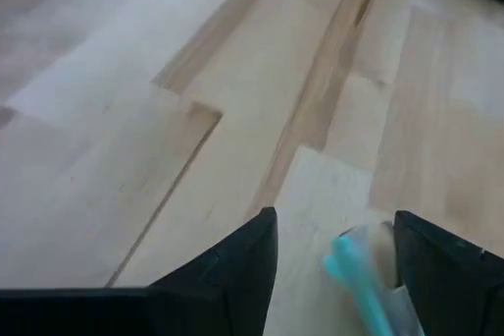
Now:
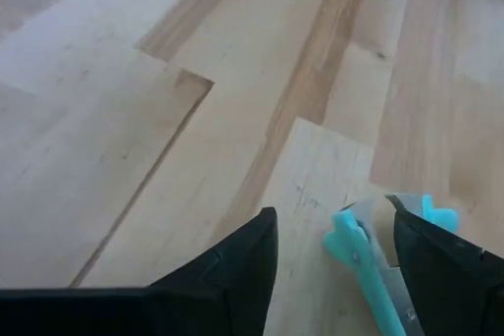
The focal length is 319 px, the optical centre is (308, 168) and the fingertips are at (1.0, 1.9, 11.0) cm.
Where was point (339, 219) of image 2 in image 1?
[338, 243]
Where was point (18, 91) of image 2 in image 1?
[48, 125]
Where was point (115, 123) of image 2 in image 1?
[133, 153]
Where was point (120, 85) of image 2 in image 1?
[138, 118]
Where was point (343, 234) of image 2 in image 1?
[342, 258]
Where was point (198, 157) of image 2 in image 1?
[208, 184]
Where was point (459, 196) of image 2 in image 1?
[455, 218]
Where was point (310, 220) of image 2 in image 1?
[311, 244]
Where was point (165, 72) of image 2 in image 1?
[178, 104]
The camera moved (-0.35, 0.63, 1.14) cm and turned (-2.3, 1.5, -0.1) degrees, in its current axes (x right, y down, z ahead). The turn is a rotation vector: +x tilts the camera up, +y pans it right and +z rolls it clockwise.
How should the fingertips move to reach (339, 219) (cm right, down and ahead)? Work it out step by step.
In image 1: (338, 243)
Lens distortion: small, but the point shifts too little to triangulate reliably
Depth by eye ≈ 12.4 cm
Right of the camera = (x − centre x) × depth ÷ focal length = (339 − 308) × 12.4 ÷ 319 = 1.2 cm
Down from the camera = (y − centre y) × depth ÷ focal length = (219 − 168) × 12.4 ÷ 319 = 2.0 cm
From the fingertips = (right, down, depth) − fingertips = (1.2, 2.0, 12.4) − (1.0, 1.9, 11.0) = (0.2, 0.1, 1.4) cm
If I closed now, would that point be between the fingertips? maybe
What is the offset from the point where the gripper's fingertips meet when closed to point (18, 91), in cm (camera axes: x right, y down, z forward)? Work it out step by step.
In image 1: (48, 125)
Lens distortion: small
Corrected for the turn = (48, 125) rotated by (2.3, -1.5, 0.1) degrees = (32, 110)
Parallax in y = 110 − 91 = 19 px
Pixels from centre = 110 − 168 = -58 px
Depth = (focal length × move down − pixels from centre × move ahead) ÷ parallax = (319 × 0.63 − (-58) × 1.14) ÷ 19 = (200.97 − (-66.12)) ÷ 19 = 267.09 ÷ 19 = 14.1 cm
Right of the camera ≈ -13.0 cm
Down from the camera ≈ -3.4 cm
From the fingertips = (right, down, depth) − fingertips = (-13.0, -3.4, 14.1) − (1.0, 1.9, 11.0) = (-14.0, -5.3, 3.1) cm
If I closed now, would that point be between the fingertips? no
